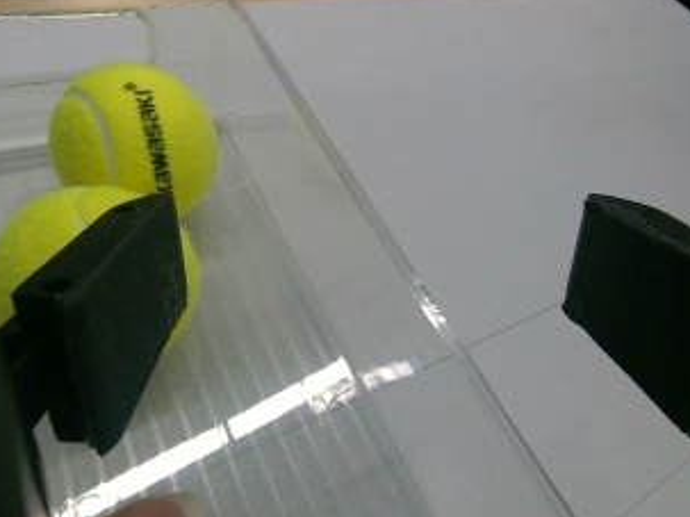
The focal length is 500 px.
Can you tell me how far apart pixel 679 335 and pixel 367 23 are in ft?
1.223

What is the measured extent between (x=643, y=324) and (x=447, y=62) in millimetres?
342

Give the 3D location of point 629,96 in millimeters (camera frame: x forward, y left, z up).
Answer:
(424, -245, 139)

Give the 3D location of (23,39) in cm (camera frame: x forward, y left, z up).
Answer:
(29.0, 18.9, 12.9)

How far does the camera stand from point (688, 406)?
0.249 ft

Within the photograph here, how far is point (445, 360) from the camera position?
8.84 inches

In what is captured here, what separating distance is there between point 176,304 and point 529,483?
169 mm

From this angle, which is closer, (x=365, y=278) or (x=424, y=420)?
(x=424, y=420)

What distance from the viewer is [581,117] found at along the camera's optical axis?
38.4 centimetres

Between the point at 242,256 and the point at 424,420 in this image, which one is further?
the point at 242,256

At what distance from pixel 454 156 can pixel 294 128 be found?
103 millimetres

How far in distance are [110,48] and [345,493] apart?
0.287 meters

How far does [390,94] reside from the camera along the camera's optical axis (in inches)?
13.41

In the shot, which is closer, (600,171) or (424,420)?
(424,420)

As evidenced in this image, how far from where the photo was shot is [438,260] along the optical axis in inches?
10.26

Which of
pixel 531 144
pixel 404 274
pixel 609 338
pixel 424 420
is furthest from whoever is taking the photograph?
pixel 531 144

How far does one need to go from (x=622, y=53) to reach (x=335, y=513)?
0.495 m

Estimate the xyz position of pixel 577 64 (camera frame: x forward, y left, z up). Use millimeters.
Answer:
(435, -205, 171)

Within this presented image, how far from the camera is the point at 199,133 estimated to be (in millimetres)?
199

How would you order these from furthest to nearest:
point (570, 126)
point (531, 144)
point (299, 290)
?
point (570, 126)
point (531, 144)
point (299, 290)

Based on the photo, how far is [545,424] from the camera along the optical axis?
0.219 metres

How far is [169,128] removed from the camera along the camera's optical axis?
18.8 cm

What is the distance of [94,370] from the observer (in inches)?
2.77
